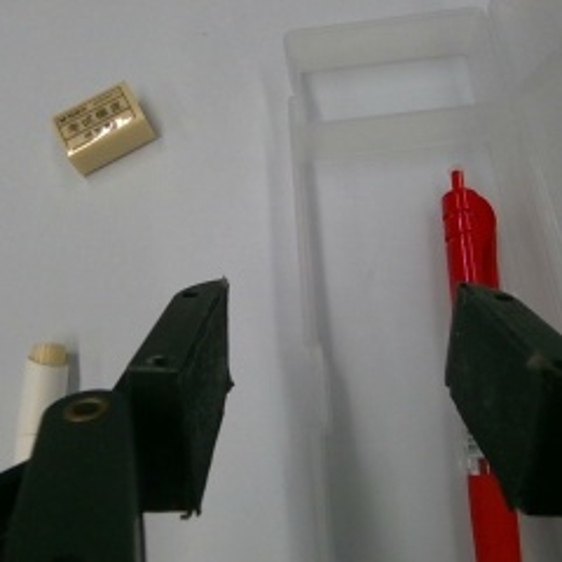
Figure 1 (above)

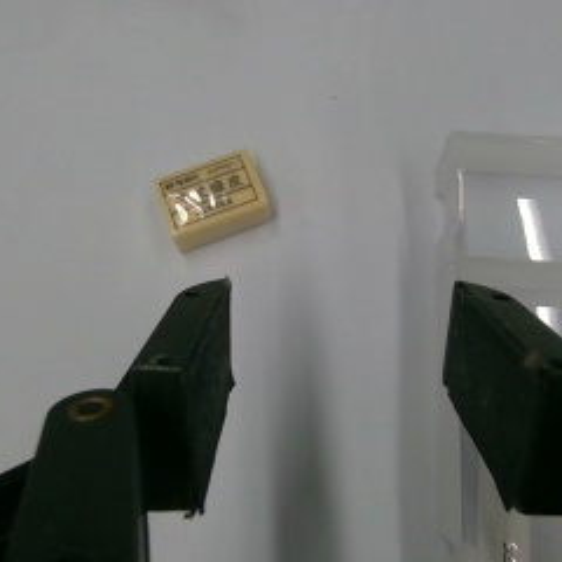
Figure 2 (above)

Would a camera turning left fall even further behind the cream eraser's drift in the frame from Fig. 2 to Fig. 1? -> No.
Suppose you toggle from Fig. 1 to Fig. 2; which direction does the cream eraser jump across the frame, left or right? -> Right.
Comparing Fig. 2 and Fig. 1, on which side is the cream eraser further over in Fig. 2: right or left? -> Right.
